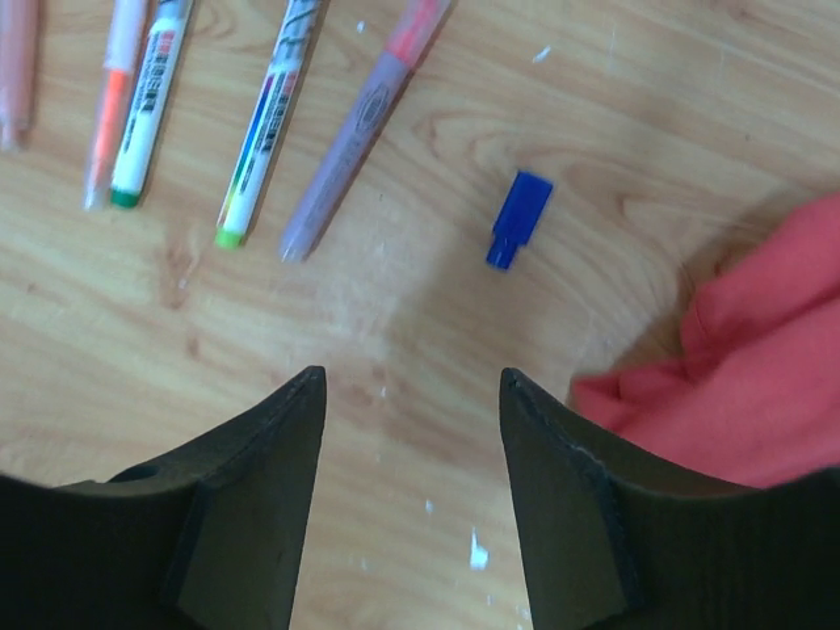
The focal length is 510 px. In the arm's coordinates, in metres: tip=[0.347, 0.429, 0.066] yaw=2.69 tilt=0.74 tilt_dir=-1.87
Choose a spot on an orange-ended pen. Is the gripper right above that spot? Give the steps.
Orange-ended pen: pixel (106, 138)
Where the gripper would land: (416, 345)
Gap right in the image ≈ -0.119 m
Gap up in the image ≈ 0.078 m
Image right, in the arm's axes = (cos(yaw), sin(yaw)) = (cos(2.69), sin(2.69)) = (-0.900, 0.436)
Image up, in the arm's axes = (-sin(yaw), cos(yaw)) = (-0.436, -0.900)
Move = gap right × image right + gap up × image up = -0.119 × (-0.900, 0.436) + 0.078 × (-0.436, -0.900) = (0.073, -0.122) m
Target = tip + move = (0.347, 0.429) + (0.073, -0.122) = (0.420, 0.307) m
Distance to move = √(0.073² + (-0.122)²) = 0.142 m
Lined up (within 0.02 m)? 0.142 ≥ 0.02, so no
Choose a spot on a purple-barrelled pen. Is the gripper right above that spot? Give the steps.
Purple-barrelled pen: pixel (415, 29)
Where the gripper would land: (416, 345)
Gap right in the image ≈ 0.001 m
Gap up in the image ≈ 0.110 m
Image right, in the arm's axes = (cos(yaw), sin(yaw)) = (cos(2.69), sin(2.69)) = (-0.900, 0.436)
Image up, in the arm's axes = (-sin(yaw), cos(yaw)) = (-0.436, -0.900)
Move = gap right × image right + gap up × image up = 0.001 × (-0.900, 0.436) + 0.110 × (-0.436, -0.900) = (-0.049, -0.099) m
Target = tip + move = (0.347, 0.429) + (-0.049, -0.099) = (0.298, 0.330) m
Distance to move = √((-0.049)² + (-0.099)²) = 0.110 m
Lined up (within 0.02 m)? 0.110 ≥ 0.02, so no
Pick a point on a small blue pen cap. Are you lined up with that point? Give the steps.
Small blue pen cap: pixel (526, 202)
Where the gripper would land: (416, 345)
Gap right in the image ≈ 0.039 m
Gap up in the image ≈ 0.052 m
Image right, in the arm's axes = (cos(yaw), sin(yaw)) = (cos(2.69), sin(2.69)) = (-0.900, 0.436)
Image up, in the arm's axes = (-sin(yaw), cos(yaw)) = (-0.436, -0.900)
Move = gap right × image right + gap up × image up = 0.039 × (-0.900, 0.436) + 0.052 × (-0.436, -0.900) = (-0.058, -0.030) m
Target = tip + move = (0.347, 0.429) + (-0.058, -0.030) = (0.289, 0.399) m
Distance to move = √((-0.058)² + (-0.030)²) = 0.065 m
Lined up (within 0.02 m)? 0.065 ≥ 0.02, so no
